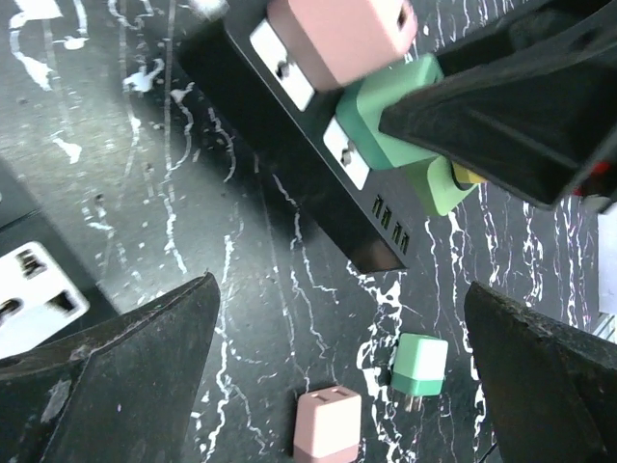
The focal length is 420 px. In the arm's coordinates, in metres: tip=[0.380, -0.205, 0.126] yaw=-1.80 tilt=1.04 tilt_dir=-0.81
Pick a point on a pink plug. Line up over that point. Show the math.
Pink plug: at (344, 36)
Where the gripper would land: (203, 257)
Gap right in the picture: about 0.011 m
Gap up in the picture: about 0.092 m
Picture right, in the arm's axes = (cos(yaw), sin(yaw)) = (cos(-1.80), sin(-1.80)) = (-0.227, -0.974)
Picture up, in the arm's axes = (-sin(yaw), cos(yaw)) = (0.974, -0.227)
Move = gap right * picture right + gap up * picture up = 0.011 * (-0.227, -0.974) + 0.092 * (0.974, -0.227) = (0.087, -0.032) m
Target = tip + move = (0.380, -0.205) + (0.087, -0.032) = (0.467, -0.237) m
Distance to move = sqrt(0.087^2 + (-0.032)^2) = 0.093 m
Already lined up (within 0.02 m)? 0.093 >= 0.02, so no
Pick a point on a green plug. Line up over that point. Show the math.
Green plug: at (418, 371)
Where the gripper would land: (203, 257)
Gap right in the picture: about 0.162 m
Gap up in the picture: about -0.103 m
Picture right, in the arm's axes = (cos(yaw), sin(yaw)) = (cos(-1.80), sin(-1.80)) = (-0.227, -0.974)
Picture up, in the arm's axes = (-sin(yaw), cos(yaw)) = (0.974, -0.227)
Move = gap right * picture right + gap up * picture up = 0.162 * (-0.227, -0.974) + (-0.103) * (0.974, -0.227) = (-0.137, -0.134) m
Target = tip + move = (0.380, -0.205) + (-0.137, -0.134) = (0.243, -0.339) m
Distance to move = sqrt((-0.137)^2 + (-0.134)^2) = 0.192 m
Already lined up (within 0.02 m)? 0.192 >= 0.02, so no
